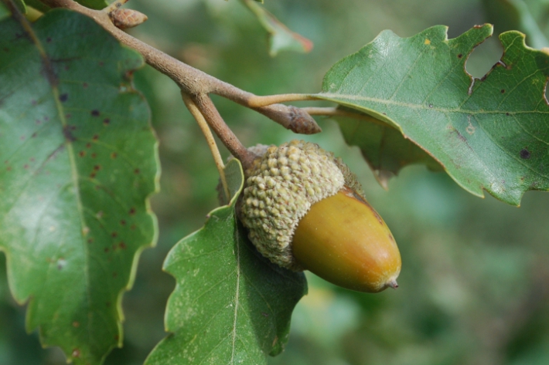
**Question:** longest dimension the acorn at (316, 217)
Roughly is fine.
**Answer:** 0.03 m

